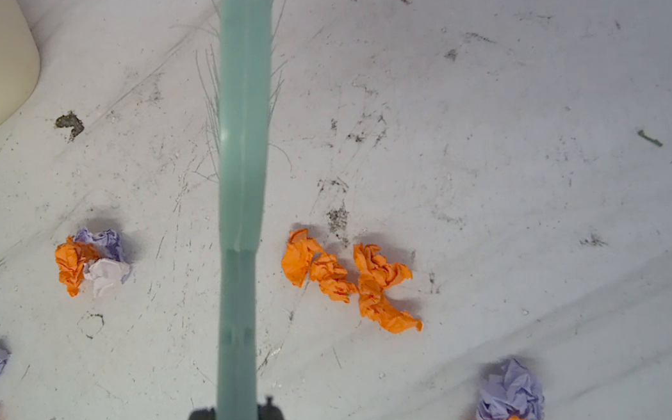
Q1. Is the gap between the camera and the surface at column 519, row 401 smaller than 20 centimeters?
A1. no

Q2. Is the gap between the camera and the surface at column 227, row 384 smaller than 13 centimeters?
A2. yes

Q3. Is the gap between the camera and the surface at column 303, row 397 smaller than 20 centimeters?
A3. no

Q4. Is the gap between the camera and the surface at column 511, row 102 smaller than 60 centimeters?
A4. yes

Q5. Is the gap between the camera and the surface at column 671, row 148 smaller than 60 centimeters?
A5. yes

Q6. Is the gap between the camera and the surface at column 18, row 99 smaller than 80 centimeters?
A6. yes

